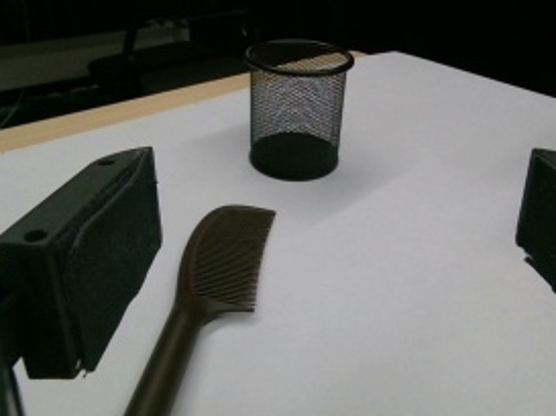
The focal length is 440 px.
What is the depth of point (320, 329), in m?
0.251
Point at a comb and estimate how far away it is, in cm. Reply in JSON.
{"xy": [220, 266], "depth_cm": 28.0}
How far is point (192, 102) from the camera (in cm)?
56.4
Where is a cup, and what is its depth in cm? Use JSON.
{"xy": [286, 105], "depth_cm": 35.1}
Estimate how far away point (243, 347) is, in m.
0.237
